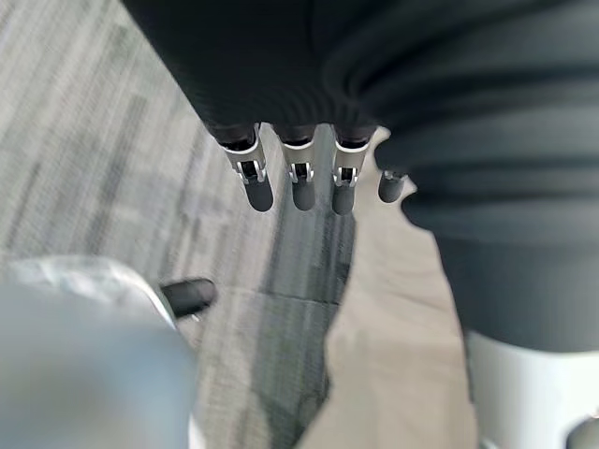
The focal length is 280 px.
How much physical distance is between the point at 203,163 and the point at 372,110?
642 mm

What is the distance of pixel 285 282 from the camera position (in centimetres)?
66.0

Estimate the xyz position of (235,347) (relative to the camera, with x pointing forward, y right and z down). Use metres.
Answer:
(0.599, -0.151, 0.241)

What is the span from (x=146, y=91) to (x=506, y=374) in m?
0.781

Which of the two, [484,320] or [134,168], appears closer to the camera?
[484,320]

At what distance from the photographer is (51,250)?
52.8 cm

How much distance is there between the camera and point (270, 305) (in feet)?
2.091

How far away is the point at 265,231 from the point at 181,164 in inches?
9.29

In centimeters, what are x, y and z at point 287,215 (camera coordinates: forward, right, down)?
(68.9, -4.7, -4.4)

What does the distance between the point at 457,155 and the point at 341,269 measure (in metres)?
0.677

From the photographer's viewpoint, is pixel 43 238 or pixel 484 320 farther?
pixel 43 238

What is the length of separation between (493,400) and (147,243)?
2.064ft

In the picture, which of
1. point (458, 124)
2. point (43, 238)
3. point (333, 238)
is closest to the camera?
point (458, 124)

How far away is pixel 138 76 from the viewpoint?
63.5 cm

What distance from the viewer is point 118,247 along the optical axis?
22.16 inches

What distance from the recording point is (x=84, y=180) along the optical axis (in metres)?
0.563

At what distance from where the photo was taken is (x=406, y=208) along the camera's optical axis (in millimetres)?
68

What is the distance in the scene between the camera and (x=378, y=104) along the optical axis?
2.39 inches

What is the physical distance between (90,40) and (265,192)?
752mm

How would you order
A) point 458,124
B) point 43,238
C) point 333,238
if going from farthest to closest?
point 333,238
point 43,238
point 458,124

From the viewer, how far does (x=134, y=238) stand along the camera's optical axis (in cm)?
57.1

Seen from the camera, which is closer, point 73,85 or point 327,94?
point 327,94

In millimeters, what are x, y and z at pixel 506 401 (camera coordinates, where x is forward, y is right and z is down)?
(64, 45, 38)
